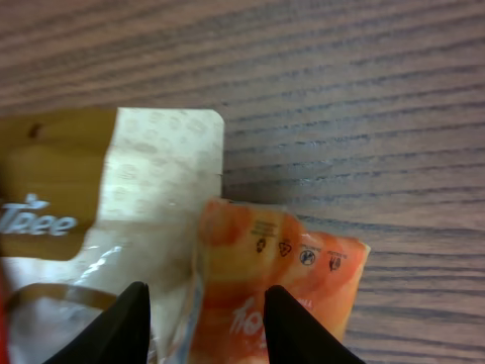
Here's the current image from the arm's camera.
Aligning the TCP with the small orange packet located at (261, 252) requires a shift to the right.
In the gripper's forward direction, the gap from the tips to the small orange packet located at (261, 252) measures 0.6 centimeters.
